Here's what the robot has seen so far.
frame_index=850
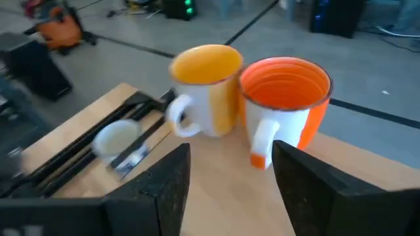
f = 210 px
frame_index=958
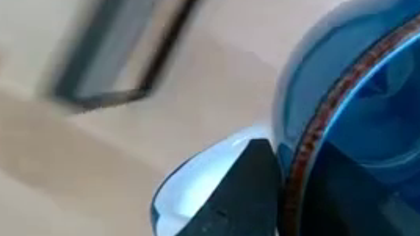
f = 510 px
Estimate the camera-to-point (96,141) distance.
334 millimeters
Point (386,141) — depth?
166 millimeters
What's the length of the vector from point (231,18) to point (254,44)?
23 millimeters
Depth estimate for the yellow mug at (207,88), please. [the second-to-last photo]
234 millimeters
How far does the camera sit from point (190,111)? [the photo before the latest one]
267 millimeters
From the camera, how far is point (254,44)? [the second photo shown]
332 millimeters
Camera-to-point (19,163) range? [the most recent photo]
335 millimeters
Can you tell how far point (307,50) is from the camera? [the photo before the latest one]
2266 millimeters
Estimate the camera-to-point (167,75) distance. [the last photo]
333 millimeters
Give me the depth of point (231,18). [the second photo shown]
331 millimeters
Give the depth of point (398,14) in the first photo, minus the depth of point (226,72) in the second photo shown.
2024 millimeters
